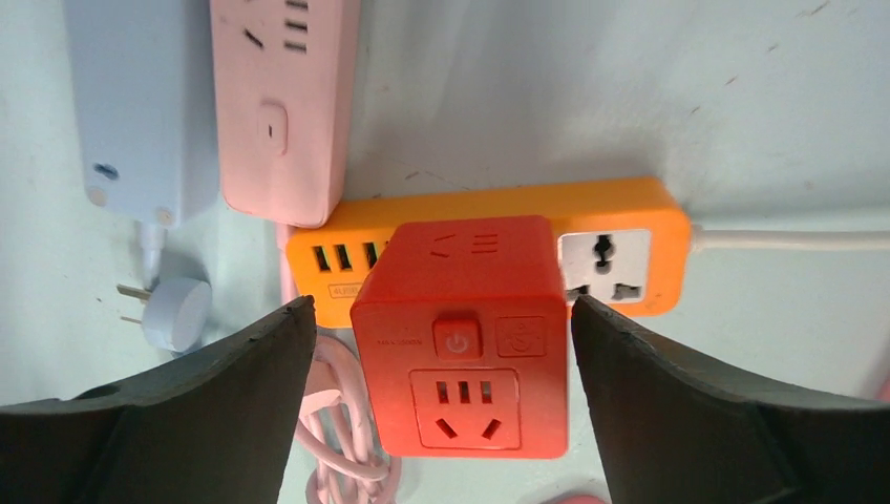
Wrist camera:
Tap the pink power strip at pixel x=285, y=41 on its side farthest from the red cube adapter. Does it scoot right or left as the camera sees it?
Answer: right
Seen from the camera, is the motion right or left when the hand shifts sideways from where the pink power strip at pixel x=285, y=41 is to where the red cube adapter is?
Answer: right
